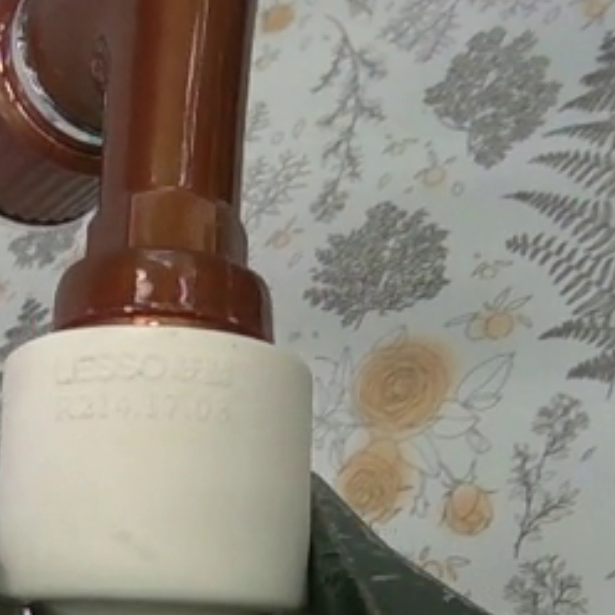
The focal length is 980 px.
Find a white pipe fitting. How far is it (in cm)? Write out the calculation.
Pixel: (152, 479)
Opposite edges: (6, 600), (303, 600)
Apparent size = 303 − 6 = 297 px
Real size ≈ 3.2 cm
Depth = focal length × real size ÷ apparent size = 980 × 3.2 ÷ 297 = 10.6 cm
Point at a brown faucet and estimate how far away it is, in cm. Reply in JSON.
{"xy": [33, 102], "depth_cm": 15.7}
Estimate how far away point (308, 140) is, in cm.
45.9
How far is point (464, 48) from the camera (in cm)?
43.2
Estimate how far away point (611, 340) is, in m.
0.34
